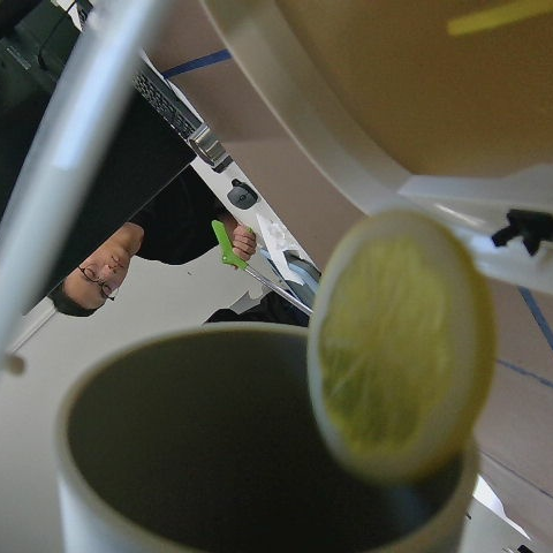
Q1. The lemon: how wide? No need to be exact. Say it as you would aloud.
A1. Five centimetres

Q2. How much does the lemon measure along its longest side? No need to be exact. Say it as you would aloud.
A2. Seven centimetres

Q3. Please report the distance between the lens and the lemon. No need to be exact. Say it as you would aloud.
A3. Thirteen centimetres

